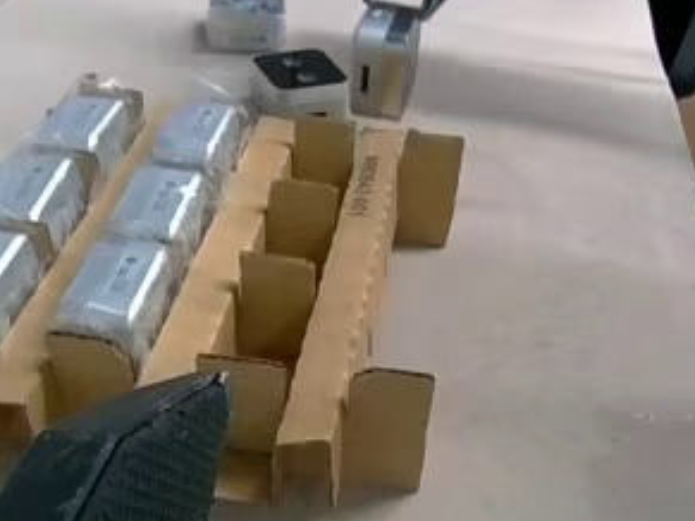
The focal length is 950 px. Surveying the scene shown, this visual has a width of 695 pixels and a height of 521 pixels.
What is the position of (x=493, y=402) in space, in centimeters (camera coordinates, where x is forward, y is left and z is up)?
(32.8, -5.2, -5.1)

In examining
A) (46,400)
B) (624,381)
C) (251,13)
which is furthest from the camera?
(251,13)

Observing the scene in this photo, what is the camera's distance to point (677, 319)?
37.3 centimetres

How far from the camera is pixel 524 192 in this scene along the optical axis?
0.442 meters

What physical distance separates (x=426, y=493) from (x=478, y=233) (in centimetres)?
15.0

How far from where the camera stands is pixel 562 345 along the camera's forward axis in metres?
0.356

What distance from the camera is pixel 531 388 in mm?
335

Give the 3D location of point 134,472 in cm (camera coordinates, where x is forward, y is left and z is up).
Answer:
(7.8, 1.7, -1.7)

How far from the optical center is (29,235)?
1.052 feet

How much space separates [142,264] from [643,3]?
18.72 inches

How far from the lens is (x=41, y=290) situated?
0.307 m

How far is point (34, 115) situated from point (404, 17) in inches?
7.09

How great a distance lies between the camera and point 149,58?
52.1cm

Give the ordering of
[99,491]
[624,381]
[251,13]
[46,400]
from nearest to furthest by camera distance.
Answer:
[99,491]
[46,400]
[624,381]
[251,13]

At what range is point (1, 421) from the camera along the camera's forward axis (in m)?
0.278

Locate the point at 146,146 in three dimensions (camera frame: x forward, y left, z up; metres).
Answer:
(0.376, 0.076, 0.043)

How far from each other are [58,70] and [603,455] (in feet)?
1.122

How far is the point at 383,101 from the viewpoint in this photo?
1.510ft

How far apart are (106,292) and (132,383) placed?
28 mm

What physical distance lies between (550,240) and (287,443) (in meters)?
0.194

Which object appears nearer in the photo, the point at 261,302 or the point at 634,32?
the point at 261,302

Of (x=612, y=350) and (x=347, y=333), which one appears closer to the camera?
(x=347, y=333)

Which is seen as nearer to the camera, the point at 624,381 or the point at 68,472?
the point at 68,472
